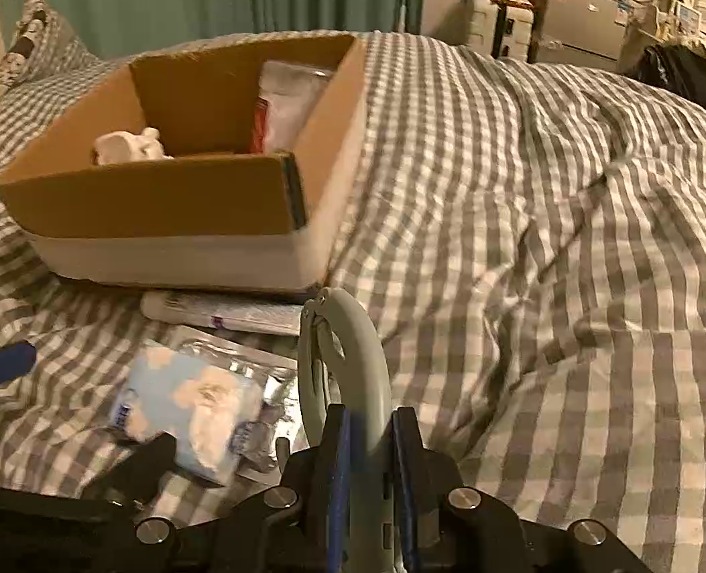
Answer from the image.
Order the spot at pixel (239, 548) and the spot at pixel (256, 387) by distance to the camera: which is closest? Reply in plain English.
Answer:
The spot at pixel (239, 548) is nearer.
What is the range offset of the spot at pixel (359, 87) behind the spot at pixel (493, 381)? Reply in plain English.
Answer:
The spot at pixel (359, 87) is farther by 7.2 centimeters.
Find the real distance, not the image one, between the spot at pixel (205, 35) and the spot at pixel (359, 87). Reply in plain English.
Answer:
Close to 174.6 centimeters.
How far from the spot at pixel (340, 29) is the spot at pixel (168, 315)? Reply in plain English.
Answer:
229.5 centimeters or so.
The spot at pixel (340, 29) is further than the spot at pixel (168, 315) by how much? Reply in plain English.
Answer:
176.6 centimeters, approximately.
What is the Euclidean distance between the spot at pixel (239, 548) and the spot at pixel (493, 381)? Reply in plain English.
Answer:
That's roughly 17.4 centimeters.
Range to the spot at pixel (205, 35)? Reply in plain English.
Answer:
The camera is 154.0 centimeters from the spot at pixel (205, 35).
